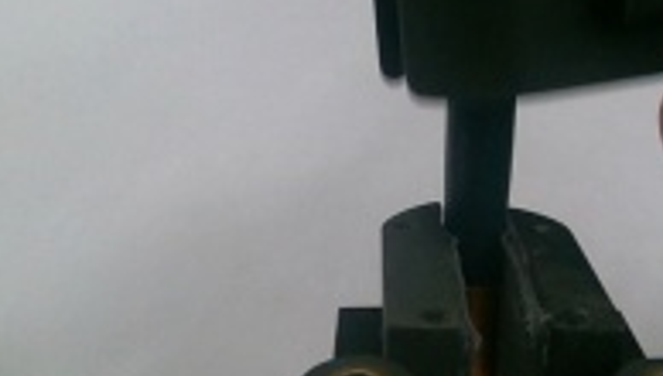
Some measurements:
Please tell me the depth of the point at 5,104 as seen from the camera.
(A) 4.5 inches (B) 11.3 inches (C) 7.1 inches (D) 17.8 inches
B
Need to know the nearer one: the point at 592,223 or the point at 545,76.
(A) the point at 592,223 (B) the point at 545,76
B
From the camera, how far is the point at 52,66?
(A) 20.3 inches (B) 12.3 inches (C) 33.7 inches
B
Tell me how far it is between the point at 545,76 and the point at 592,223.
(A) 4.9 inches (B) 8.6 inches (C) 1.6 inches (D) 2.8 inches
B
